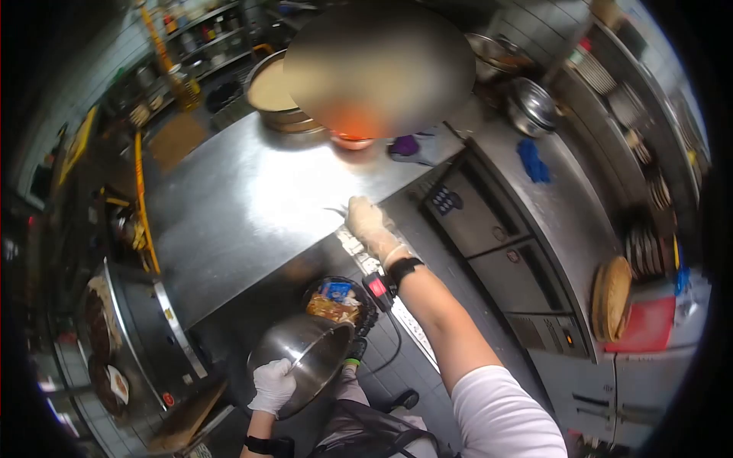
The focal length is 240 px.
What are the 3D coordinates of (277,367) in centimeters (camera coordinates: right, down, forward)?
(-15.7, 26.9, 36.4)

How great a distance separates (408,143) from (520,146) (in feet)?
1.55

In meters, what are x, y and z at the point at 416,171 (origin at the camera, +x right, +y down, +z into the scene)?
(0.154, -0.148, 0.622)

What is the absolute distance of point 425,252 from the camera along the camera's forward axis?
1.33 m

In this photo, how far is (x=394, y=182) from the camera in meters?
0.61

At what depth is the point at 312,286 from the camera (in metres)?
1.03

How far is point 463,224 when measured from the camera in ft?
3.61

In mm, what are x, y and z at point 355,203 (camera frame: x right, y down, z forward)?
(-11, -45, 501)

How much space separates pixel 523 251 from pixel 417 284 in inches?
26.63

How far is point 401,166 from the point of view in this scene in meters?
0.62

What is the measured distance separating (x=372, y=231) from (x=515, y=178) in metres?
0.58

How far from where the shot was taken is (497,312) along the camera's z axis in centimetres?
115.2

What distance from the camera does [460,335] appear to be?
0.27 m

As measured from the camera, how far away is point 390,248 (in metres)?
0.41

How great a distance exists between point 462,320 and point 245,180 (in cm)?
60.8

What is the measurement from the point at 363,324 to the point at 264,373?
661 millimetres

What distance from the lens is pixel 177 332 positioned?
798 mm

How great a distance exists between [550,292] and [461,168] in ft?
2.11
